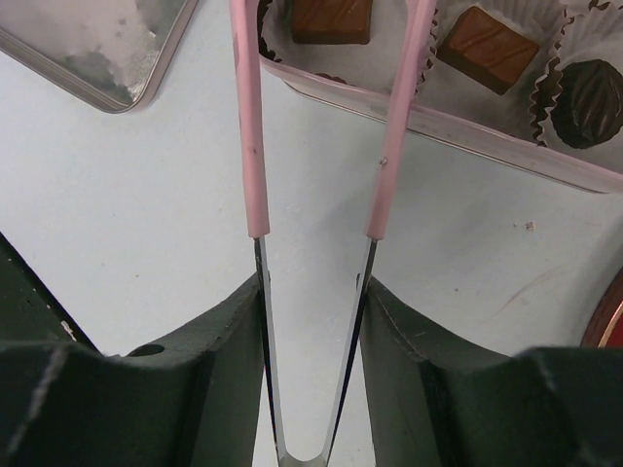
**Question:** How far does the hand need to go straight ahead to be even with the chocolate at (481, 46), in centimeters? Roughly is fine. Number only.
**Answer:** 7

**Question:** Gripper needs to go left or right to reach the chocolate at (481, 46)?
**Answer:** right

